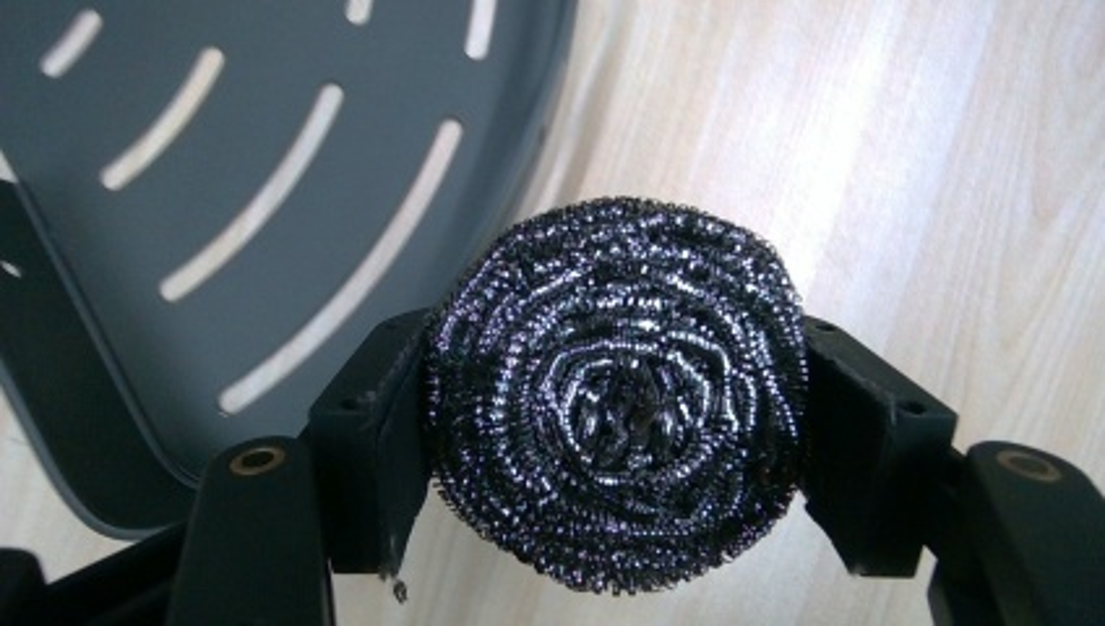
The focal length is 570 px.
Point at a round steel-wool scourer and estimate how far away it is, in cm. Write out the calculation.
Pixel: (616, 358)
Edges: (615, 199), (615, 593)
Size in the image = 593 − 199 = 394 px
True size ≈ 5.7 cm
Depth = focal length × true size ÷ size in the image = 570 × 5.7 ÷ 394 = 8.2 cm
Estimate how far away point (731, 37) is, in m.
0.186
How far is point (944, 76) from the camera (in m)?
0.191
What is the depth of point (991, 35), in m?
0.193
